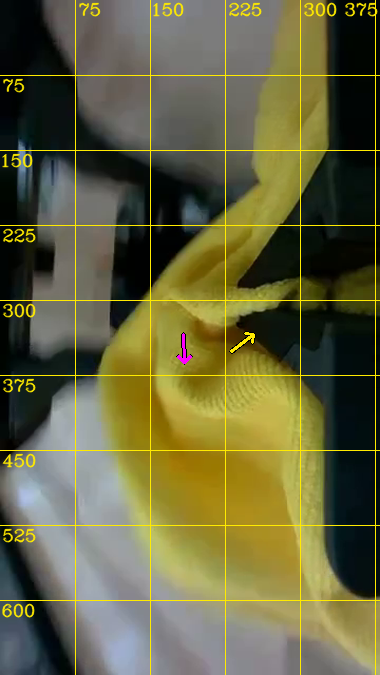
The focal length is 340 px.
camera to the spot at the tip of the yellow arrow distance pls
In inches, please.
Approximately 4 inches
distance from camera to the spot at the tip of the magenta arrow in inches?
Approximately 4 inches
